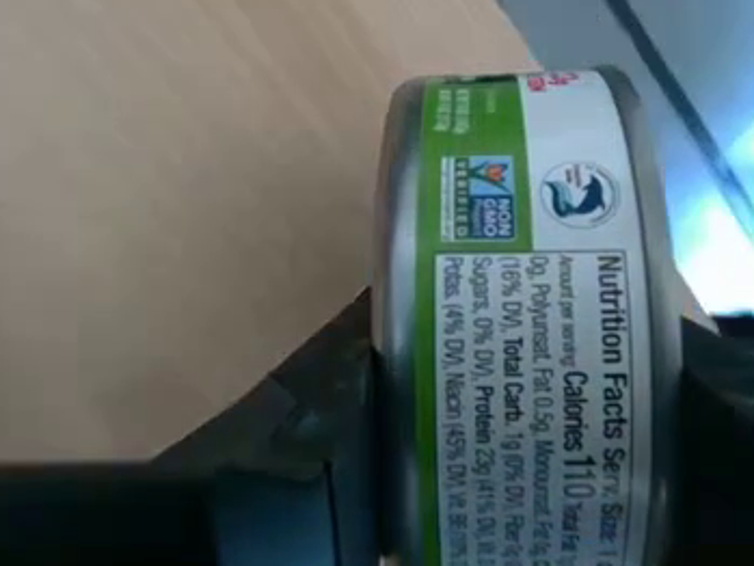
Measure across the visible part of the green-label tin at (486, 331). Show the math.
Physical size ≈ 3.5 cm
Opposite edges: (374, 331), (679, 331)
Size in pixels = 679 - 374 = 305 px
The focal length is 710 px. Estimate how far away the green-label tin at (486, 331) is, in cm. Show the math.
Depth = focal length × physical size / size in pixels = 710 × 3.5 / 305 = 8.1 cm
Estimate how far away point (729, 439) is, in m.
0.066
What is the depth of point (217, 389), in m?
0.137
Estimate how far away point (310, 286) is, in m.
0.152
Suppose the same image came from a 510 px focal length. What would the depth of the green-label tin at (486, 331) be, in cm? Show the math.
Depth = focal length × physical size / size in pixels = 510 × 3.5 / 305 = 5.9 cm
